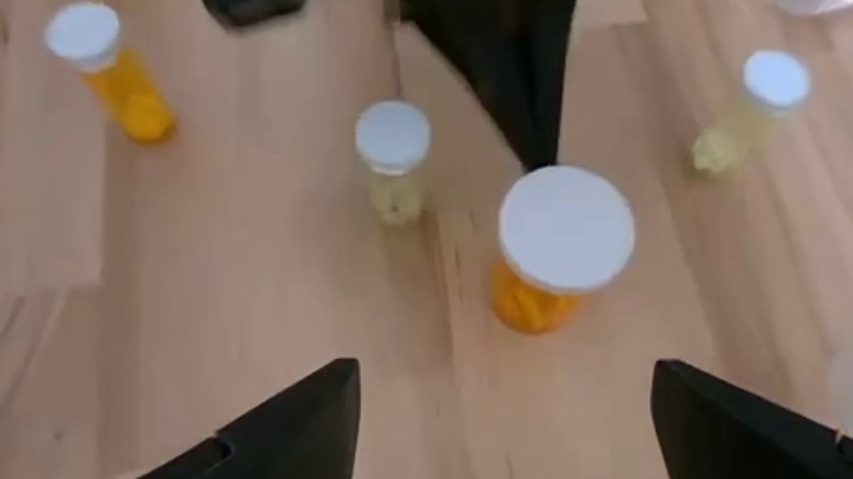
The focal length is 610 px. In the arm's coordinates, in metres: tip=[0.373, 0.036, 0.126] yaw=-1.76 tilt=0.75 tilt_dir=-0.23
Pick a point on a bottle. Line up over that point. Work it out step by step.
Bottle: at (81, 29)
Where the gripper would land: (471, 464)
Offset right in the picture ≈ -0.147 m
Offset up in the picture ≈ 0.145 m
Picture right, in the arm's axes = (cos(yaw), sin(yaw)) = (cos(-1.76), sin(-1.76)) = (-0.188, -0.982)
Picture up, in the arm's axes = (-sin(yaw), cos(yaw)) = (0.982, -0.188)
Move = offset right * picture right + offset up * picture up = -0.147 * (-0.188, -0.982) + 0.145 * (0.982, -0.188) = (0.170, 0.117) m
Goal = tip + move = (0.373, 0.036) + (0.170, 0.117) = (0.543, 0.153) m
Distance to move = sqrt(0.170^2 + 0.117^2) = 0.206 m
Lined up before the move (within 0.02 m)? 0.206 >= 0.02, so no
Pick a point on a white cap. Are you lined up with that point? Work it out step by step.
White cap: at (566, 226)
Where the gripper would land: (471, 464)
Offset right in the picture ≈ 0.027 m
Offset up in the picture ≈ 0.066 m
Picture right, in the arm's axes = (cos(yaw), sin(yaw)) = (cos(-1.76), sin(-1.76)) = (-0.188, -0.982)
Picture up, in the arm's axes = (-sin(yaw), cos(yaw)) = (0.982, -0.188)
Move = offset right * picture right + offset up * picture up = 0.027 * (-0.188, -0.982) + 0.066 * (0.982, -0.188) = (0.060, -0.039) m
Goal = tip + move = (0.373, 0.036) + (0.060, -0.039) = (0.433, -0.003) m
Distance to move = sqrt(0.060^2 + (-0.039)^2) = 0.072 m
Lined up (within 0.02 m)? 0.072 >= 0.02, so no
